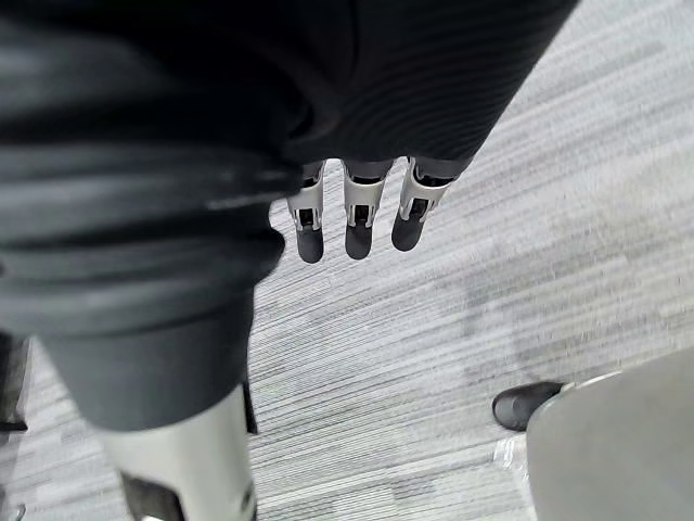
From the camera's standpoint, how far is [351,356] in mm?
614

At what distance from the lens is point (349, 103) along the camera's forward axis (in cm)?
6.0

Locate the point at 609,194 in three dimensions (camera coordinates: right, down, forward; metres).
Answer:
(0.429, -0.125, 0.511)

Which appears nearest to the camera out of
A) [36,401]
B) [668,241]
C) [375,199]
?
[375,199]

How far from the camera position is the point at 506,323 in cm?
53.1

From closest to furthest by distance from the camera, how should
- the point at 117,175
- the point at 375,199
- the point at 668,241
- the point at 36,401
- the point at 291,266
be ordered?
the point at 117,175
the point at 375,199
the point at 668,241
the point at 291,266
the point at 36,401

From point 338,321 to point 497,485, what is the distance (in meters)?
0.360

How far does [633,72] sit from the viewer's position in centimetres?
52.7

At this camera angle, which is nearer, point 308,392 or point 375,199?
point 375,199

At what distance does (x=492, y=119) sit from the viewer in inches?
3.00

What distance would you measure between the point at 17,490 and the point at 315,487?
954mm

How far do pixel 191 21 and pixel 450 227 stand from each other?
596 millimetres

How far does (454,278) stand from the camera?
0.570m

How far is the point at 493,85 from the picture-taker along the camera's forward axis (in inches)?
2.45

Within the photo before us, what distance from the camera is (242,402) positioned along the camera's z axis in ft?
0.233

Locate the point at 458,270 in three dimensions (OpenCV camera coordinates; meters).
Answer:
(0.211, -0.007, 0.570)

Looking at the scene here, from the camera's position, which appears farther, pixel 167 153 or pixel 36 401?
pixel 36 401

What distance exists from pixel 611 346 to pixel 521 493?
0.837 ft

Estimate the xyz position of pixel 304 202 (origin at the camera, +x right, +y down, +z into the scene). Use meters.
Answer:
(-0.014, -0.031, 0.141)

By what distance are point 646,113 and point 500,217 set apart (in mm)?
272

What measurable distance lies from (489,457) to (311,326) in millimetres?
370

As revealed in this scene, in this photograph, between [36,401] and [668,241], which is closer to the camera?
[668,241]

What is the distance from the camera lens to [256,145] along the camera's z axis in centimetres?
5.0
